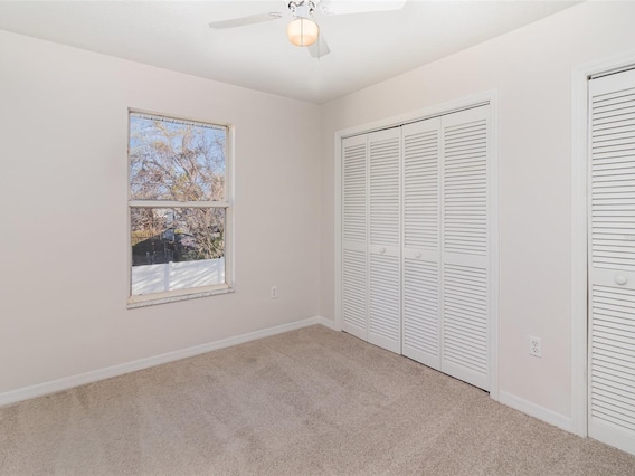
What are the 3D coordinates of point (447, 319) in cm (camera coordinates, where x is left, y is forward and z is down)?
(-100, 275, 63)

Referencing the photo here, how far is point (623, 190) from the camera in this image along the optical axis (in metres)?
1.89

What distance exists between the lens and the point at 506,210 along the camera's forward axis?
7.72ft

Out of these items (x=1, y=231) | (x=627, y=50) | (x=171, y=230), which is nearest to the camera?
(x=627, y=50)

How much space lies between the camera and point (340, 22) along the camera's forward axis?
2.16m

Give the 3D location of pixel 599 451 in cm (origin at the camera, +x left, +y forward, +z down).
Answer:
(-148, 189, 112)

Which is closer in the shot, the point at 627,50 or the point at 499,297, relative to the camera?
the point at 627,50

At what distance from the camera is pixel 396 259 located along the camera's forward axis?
3.16m

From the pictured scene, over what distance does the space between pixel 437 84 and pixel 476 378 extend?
86.8 inches

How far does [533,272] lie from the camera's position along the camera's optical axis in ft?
7.32

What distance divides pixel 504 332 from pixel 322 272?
1.99 metres

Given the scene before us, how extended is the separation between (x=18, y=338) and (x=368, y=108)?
3.29 m

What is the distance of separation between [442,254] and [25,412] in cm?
305

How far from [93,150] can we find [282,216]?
5.73 ft

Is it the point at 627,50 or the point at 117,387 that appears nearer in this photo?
the point at 627,50

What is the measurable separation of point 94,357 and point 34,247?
91 cm

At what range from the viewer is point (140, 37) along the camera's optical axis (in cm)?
233

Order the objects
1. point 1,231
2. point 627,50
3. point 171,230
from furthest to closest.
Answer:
1. point 171,230
2. point 1,231
3. point 627,50

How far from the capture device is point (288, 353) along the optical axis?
3149mm

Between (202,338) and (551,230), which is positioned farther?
(202,338)

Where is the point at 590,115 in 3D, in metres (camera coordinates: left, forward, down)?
(-1.50, 1.99, -0.67)

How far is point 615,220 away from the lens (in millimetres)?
1919

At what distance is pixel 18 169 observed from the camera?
229cm
